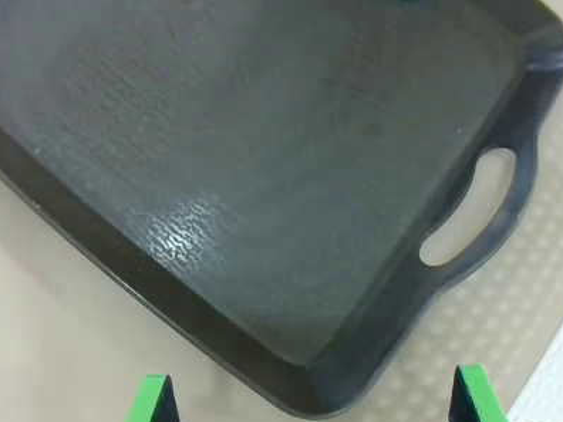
range to the dark tray seen at (179, 98) (cm)	27.0
point (20, 340) z distance from camera (cm)	24.2
point (98, 202) observed depth (cm)	25.6
camera range to point (340, 10) (cm)	29.1
measured depth of point (95, 409) (cm)	24.0
measured distance the dark tray seen at (179, 98) to point (215, 174) (cm)	4.7
range point (98, 202) to point (95, 409) (cm)	10.7
point (24, 117) camera depth (cm)	26.0
